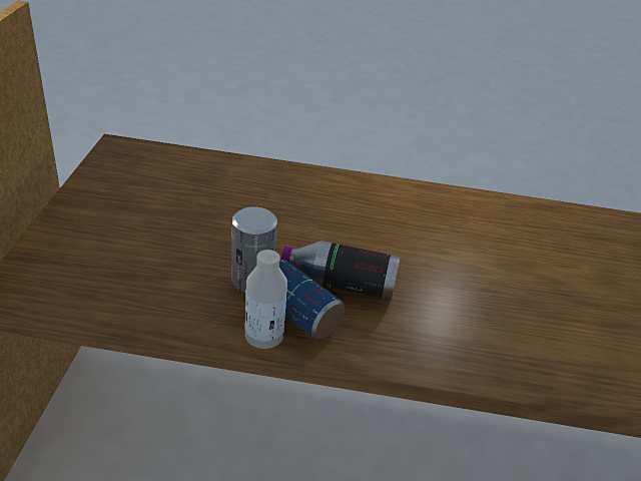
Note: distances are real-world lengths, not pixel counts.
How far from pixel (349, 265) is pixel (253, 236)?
Approx. 0.154 meters.
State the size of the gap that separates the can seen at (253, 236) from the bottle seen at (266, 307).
Approx. 0.056 meters.
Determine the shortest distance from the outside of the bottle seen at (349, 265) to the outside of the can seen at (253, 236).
Approx. 0.011 meters.
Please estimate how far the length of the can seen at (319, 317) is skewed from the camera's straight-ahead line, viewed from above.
Approx. 49 degrees.
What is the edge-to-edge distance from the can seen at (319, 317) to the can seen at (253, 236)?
Approx. 0.009 meters.
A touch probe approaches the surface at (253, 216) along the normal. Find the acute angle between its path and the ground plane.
Approx. 90 degrees.
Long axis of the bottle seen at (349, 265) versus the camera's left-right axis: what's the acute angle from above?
Approx. 12 degrees.
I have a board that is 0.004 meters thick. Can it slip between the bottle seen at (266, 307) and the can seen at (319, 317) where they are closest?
Yes.
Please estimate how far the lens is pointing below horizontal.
Approx. 37 degrees.
